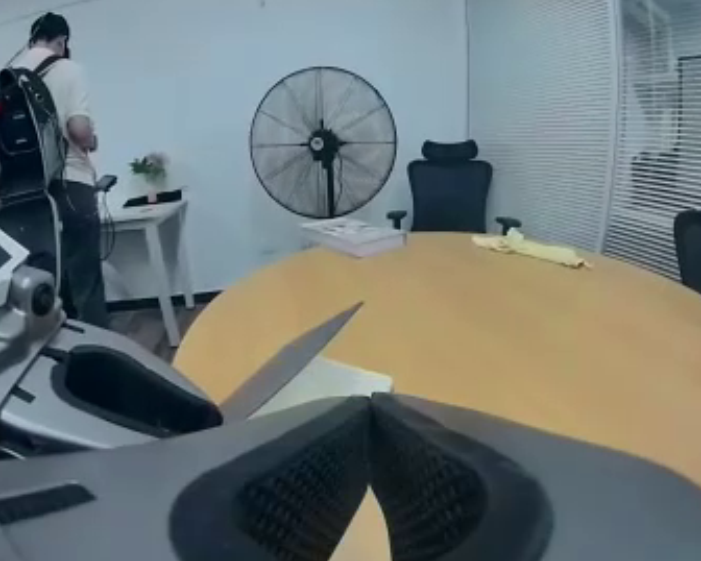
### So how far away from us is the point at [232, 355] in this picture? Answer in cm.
It's 40 cm away.

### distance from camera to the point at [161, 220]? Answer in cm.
That's 147 cm.

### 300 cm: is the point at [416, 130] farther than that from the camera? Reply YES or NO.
NO.

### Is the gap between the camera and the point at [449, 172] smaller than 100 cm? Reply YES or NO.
NO.

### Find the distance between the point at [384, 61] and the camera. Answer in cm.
The point at [384, 61] sits about 182 cm away.

